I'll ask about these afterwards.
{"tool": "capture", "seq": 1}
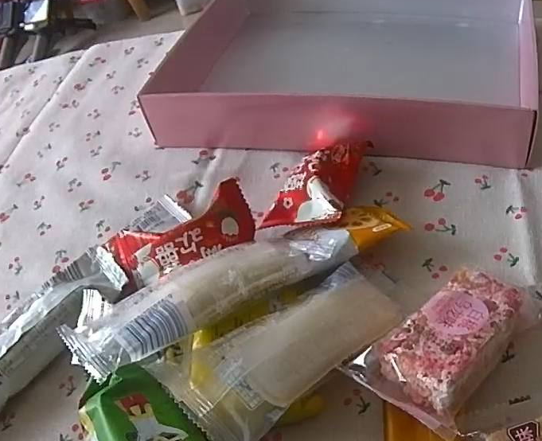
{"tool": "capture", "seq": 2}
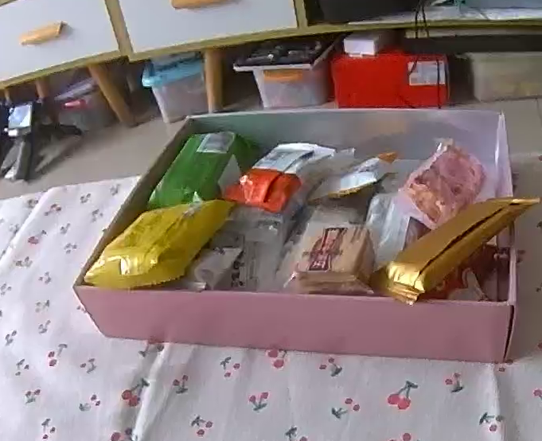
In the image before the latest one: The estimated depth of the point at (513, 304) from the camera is 24.5 cm.
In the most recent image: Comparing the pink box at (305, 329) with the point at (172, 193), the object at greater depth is the point at (172, 193).
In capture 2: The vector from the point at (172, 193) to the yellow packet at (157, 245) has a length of 8.5 cm.
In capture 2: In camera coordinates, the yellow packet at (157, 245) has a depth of 31.8 cm.
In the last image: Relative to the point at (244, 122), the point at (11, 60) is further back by 81.7 cm.
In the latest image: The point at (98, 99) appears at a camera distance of 136.7 cm.
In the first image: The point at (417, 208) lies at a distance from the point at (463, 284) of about 8.1 cm.
